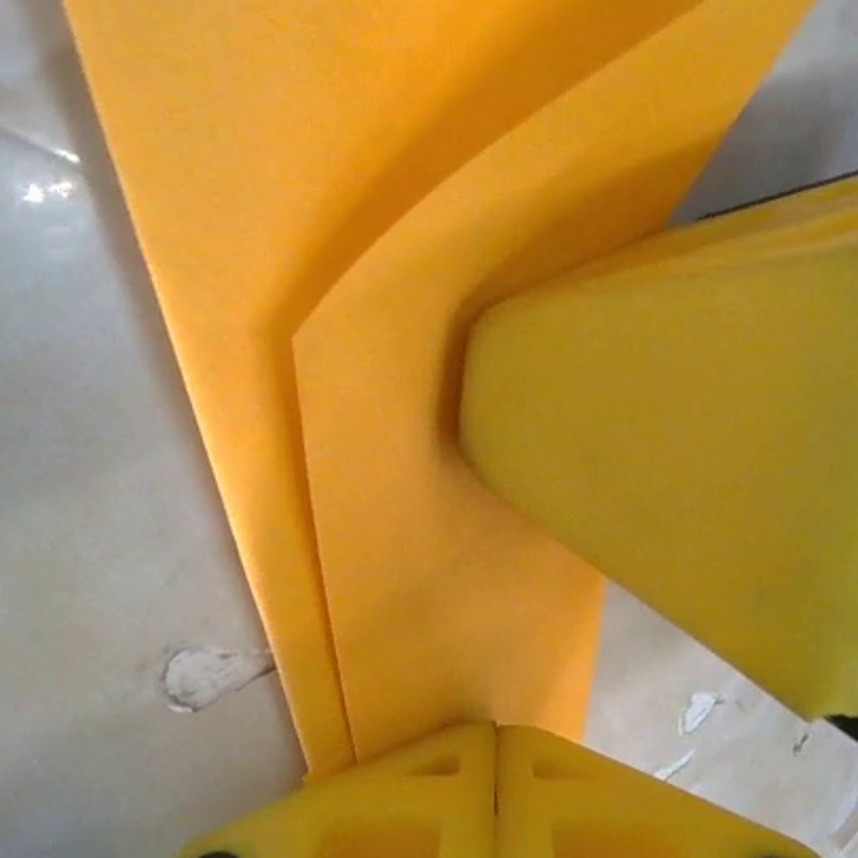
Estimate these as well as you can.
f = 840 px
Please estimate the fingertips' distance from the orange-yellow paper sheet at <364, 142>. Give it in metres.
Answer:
The gap from the gripper tips to the orange-yellow paper sheet at <364, 142> is around 0.067 metres.
